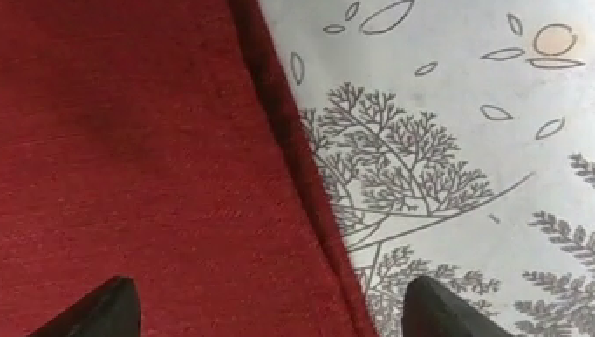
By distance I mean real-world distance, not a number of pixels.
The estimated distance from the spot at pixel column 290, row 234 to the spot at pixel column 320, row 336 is 0.041 m.
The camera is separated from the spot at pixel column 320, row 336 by 0.208 m.
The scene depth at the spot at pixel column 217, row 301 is 0.203 m.
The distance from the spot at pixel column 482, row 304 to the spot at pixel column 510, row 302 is 0.007 m.
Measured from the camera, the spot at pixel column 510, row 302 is 0.197 m away.
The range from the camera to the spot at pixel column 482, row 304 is 0.198 m.
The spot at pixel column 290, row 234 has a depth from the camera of 0.181 m.
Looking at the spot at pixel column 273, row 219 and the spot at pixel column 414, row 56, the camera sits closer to the spot at pixel column 414, row 56.
